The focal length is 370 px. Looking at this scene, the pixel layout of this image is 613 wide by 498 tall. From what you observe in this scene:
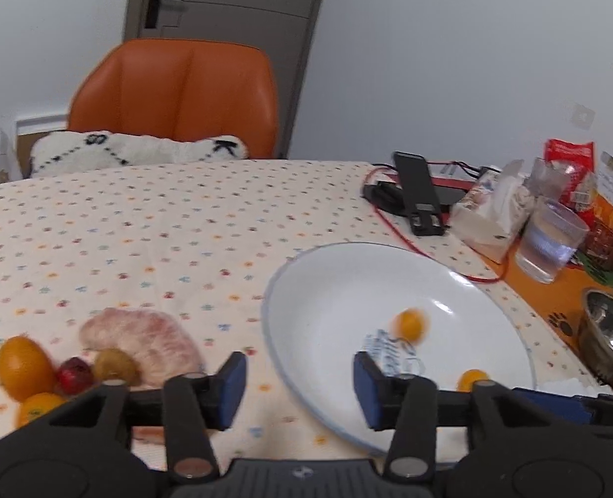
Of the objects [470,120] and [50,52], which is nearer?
[470,120]

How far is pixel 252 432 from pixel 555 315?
1.265 ft

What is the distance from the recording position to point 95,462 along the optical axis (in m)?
0.051

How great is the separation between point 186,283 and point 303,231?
149 mm

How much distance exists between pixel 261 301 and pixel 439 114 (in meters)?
1.010

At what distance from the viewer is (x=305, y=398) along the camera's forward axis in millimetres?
178

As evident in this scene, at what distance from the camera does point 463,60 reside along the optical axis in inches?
36.84

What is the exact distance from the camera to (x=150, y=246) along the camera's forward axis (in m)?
0.318

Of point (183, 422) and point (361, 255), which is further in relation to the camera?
point (361, 255)

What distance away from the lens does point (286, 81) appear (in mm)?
1716

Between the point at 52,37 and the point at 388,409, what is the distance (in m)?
1.731

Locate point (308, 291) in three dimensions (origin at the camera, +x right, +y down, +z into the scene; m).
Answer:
(0.002, 0.032, 0.278)

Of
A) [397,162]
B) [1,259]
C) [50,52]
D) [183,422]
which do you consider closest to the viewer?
[183,422]

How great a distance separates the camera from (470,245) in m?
0.457

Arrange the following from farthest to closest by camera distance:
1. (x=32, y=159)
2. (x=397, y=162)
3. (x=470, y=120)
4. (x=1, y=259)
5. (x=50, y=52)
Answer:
(x=50, y=52), (x=470, y=120), (x=32, y=159), (x=397, y=162), (x=1, y=259)

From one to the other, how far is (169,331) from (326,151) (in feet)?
4.941

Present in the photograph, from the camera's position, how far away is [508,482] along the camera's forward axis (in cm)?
4.7

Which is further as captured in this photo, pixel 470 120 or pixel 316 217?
pixel 470 120

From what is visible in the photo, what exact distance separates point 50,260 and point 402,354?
1.024 ft

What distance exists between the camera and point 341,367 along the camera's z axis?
0.244m

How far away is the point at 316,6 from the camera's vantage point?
1517 millimetres

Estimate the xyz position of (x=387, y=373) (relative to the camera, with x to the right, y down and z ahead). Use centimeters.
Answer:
(5.8, 8.8, 24.7)

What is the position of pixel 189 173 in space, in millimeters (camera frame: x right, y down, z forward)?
(-154, -102, 466)
